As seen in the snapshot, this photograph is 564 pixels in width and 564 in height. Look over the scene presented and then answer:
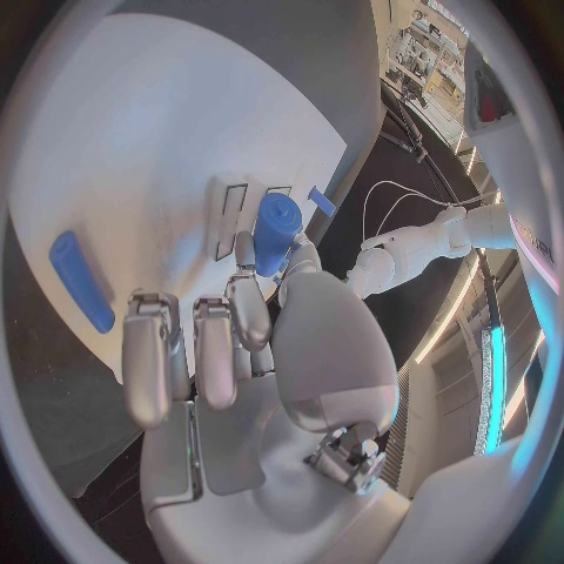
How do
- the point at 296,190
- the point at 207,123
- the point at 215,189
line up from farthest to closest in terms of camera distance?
the point at 296,190, the point at 215,189, the point at 207,123

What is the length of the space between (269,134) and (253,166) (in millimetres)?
24

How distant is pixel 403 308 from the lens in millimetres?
787

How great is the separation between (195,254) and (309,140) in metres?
0.147

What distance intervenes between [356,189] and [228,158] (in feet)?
2.121

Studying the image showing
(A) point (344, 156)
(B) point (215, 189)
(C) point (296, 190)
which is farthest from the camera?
(A) point (344, 156)

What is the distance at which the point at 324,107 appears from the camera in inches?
4.97

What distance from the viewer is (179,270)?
109 millimetres

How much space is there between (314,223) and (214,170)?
1.134 ft

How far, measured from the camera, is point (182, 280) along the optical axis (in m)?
0.118

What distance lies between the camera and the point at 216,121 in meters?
0.065

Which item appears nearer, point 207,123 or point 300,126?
point 207,123

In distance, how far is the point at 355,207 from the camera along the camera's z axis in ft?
1.943

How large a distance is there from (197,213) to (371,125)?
463mm

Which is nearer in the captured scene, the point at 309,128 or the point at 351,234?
the point at 309,128

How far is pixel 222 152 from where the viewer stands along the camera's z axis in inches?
3.21

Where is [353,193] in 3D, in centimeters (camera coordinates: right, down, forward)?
(31.8, -29.3, 58.0)

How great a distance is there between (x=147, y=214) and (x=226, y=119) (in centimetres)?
6.0

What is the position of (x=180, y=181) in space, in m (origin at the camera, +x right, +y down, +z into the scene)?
(-0.053, -0.044, 0.071)

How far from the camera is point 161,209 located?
0.071m

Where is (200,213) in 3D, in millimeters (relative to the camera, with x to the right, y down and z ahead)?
(-52, -37, 97)

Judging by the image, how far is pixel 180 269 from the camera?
10.9cm

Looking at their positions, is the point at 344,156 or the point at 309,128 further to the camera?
the point at 344,156
